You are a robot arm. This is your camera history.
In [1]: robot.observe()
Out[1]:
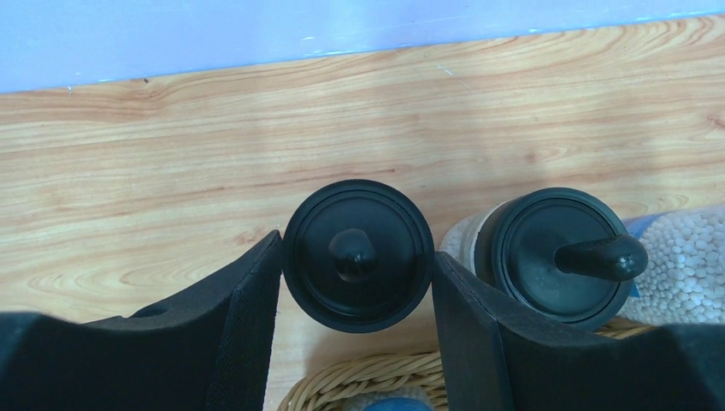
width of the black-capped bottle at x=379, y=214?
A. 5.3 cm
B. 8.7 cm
A
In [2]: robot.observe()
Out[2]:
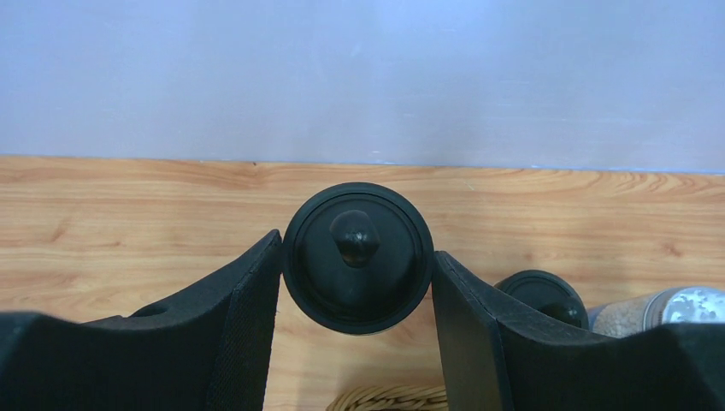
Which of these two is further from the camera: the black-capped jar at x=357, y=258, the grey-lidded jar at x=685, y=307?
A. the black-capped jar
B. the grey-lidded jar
B
